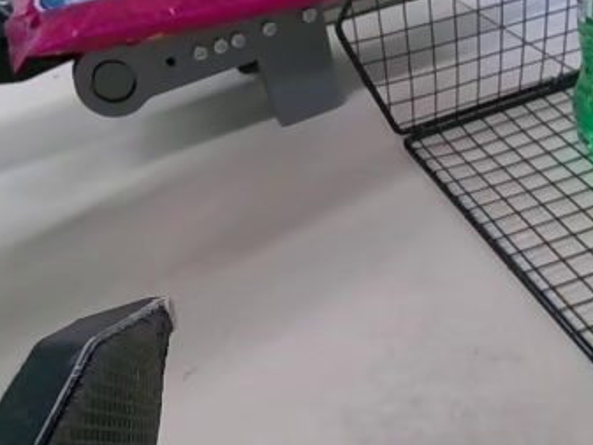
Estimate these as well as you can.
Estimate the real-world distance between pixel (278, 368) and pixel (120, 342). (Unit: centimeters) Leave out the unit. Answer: 17.7
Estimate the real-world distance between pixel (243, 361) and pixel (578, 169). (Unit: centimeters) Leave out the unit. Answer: 18.0
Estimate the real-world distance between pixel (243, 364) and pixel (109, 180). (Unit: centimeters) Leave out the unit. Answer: 18.6
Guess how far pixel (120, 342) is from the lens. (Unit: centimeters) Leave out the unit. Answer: 8.2
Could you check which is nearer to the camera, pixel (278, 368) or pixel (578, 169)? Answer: pixel (278, 368)
